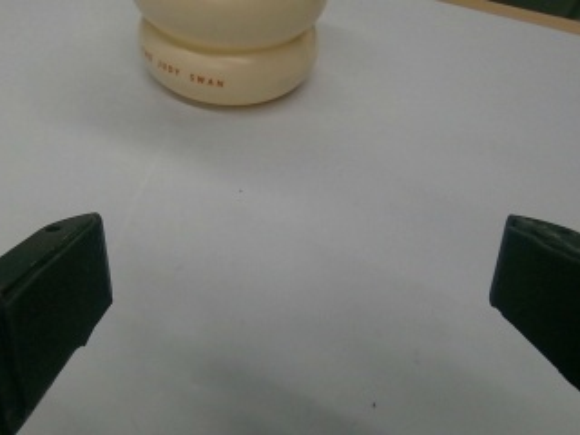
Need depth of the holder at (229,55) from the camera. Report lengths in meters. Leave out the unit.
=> 0.186
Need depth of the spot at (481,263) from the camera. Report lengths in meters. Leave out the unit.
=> 0.170
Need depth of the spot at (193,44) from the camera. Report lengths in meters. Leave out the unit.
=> 0.182
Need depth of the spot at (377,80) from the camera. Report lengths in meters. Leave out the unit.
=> 0.253
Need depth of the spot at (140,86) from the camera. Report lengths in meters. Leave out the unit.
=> 0.219
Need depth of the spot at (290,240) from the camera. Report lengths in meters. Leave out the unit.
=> 0.165
